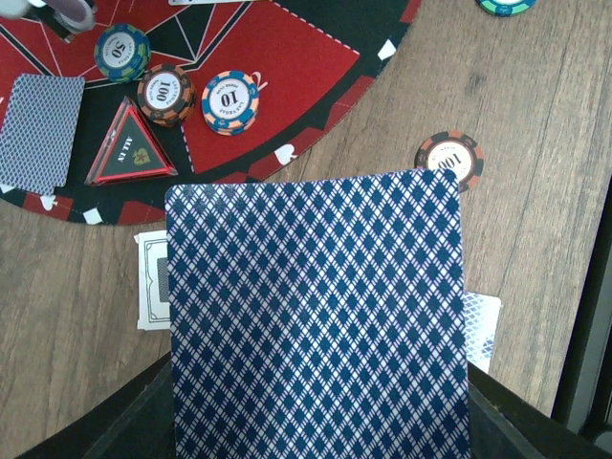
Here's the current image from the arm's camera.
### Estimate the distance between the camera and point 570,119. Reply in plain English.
From the lens, point 570,119 is about 22.3 cm away.

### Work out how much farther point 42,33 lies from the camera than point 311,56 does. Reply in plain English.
From the viewpoint, point 42,33 is farther than point 311,56 by approximately 4.3 cm.

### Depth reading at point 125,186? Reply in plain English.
The photo places point 125,186 at a depth of 27.2 cm.

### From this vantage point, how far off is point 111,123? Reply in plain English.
The camera is separated from point 111,123 by 27.8 cm.

